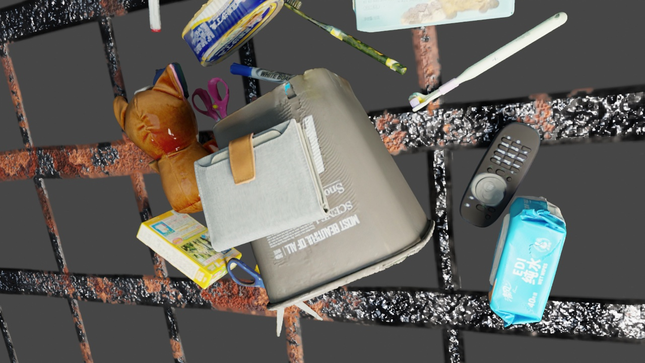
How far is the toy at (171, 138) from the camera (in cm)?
66.5
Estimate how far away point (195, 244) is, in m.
0.71
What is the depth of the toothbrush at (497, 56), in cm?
53.4
